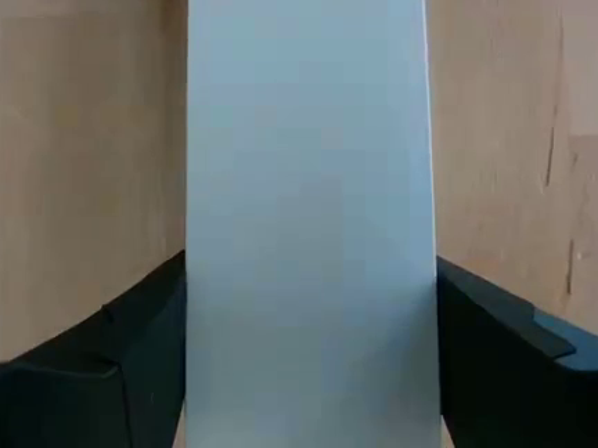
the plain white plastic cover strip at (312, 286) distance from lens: 8.7 centimetres
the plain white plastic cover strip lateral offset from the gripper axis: left 0.4 centimetres
